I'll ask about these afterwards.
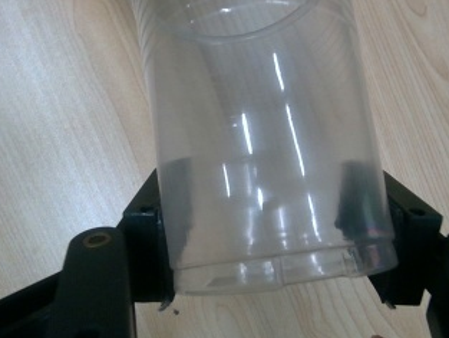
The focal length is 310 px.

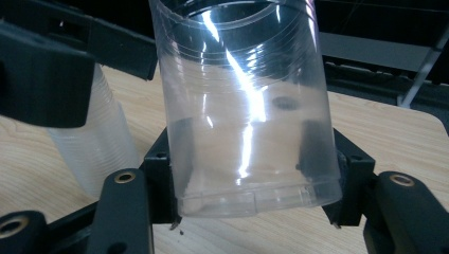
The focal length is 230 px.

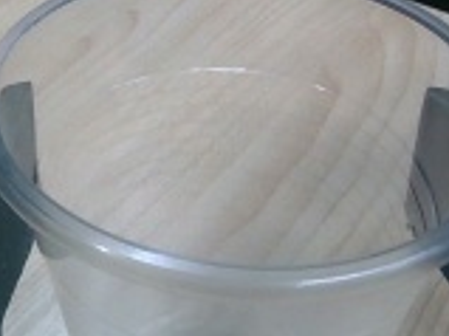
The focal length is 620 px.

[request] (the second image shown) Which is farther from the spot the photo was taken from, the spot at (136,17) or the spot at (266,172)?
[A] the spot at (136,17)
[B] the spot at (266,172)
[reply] A
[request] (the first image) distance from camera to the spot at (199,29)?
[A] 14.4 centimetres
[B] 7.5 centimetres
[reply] B
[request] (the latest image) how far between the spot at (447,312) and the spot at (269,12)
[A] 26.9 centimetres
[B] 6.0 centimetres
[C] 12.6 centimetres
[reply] C
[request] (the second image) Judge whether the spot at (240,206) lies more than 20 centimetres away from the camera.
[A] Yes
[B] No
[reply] B
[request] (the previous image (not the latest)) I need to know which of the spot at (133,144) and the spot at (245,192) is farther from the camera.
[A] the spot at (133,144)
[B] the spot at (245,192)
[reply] A
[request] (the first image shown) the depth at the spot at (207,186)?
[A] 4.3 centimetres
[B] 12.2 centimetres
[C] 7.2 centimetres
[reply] C
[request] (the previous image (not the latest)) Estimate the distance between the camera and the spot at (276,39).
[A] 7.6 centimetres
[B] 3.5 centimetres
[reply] A
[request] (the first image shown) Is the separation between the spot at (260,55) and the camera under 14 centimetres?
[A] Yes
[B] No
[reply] A
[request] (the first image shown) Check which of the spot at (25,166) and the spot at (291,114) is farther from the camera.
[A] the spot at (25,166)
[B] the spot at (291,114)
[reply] A
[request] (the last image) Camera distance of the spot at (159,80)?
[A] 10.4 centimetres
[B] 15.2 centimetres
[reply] A
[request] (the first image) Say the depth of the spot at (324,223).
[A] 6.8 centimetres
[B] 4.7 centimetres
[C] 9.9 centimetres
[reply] A
